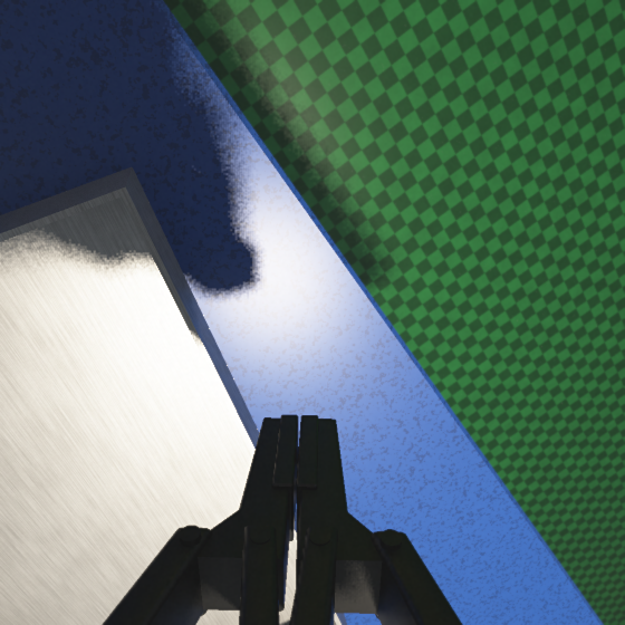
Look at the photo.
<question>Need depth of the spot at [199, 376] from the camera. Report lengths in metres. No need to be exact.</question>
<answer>0.22 metres</answer>
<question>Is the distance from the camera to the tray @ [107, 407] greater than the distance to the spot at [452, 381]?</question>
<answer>no</answer>
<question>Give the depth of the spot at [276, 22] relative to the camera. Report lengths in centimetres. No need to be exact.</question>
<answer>90 centimetres</answer>
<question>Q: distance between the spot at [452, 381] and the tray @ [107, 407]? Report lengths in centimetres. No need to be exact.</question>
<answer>120 centimetres</answer>
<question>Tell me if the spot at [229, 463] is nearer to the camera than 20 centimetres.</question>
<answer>no</answer>
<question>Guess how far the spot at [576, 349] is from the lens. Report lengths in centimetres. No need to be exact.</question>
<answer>138 centimetres</answer>
